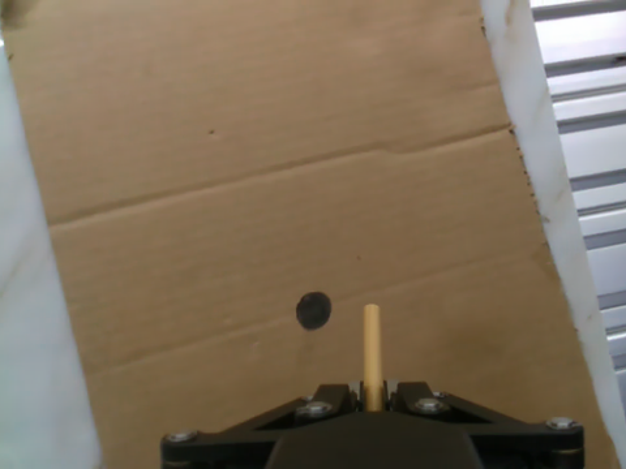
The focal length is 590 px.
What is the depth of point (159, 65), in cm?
35.7
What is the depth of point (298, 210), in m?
0.359
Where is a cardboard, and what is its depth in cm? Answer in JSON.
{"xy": [277, 156], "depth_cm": 36.0}
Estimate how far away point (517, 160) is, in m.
0.382
